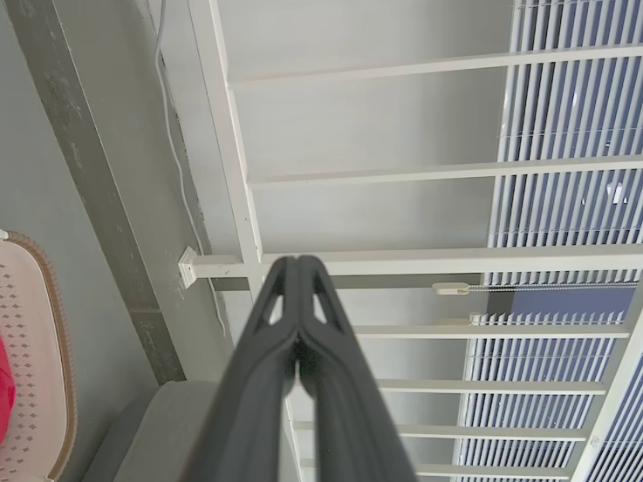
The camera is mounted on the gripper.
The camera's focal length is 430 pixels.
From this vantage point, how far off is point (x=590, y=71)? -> around 805 mm
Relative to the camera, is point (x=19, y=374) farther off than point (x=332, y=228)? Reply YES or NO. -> NO
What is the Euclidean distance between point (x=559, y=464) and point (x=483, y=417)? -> around 301 mm
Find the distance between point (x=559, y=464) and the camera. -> around 1286 mm
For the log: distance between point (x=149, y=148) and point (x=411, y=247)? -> around 717 mm
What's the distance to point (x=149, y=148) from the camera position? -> around 818 mm
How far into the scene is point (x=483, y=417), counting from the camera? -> around 1224 mm
